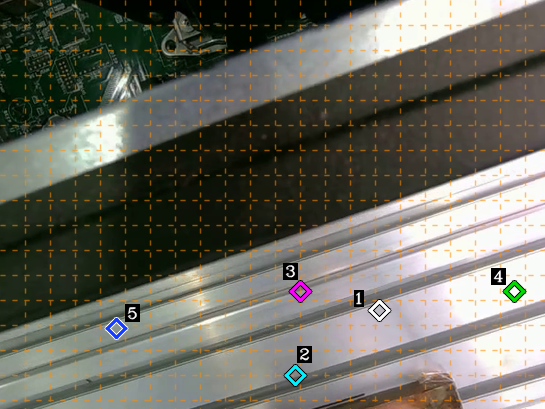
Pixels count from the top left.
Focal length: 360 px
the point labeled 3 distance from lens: 220 millimeters
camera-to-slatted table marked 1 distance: 220 millimeters
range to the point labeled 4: 217 millimeters
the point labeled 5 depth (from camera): 226 millimeters
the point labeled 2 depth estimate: 227 millimeters
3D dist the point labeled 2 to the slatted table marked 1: 66 millimeters
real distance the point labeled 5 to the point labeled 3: 116 millimeters
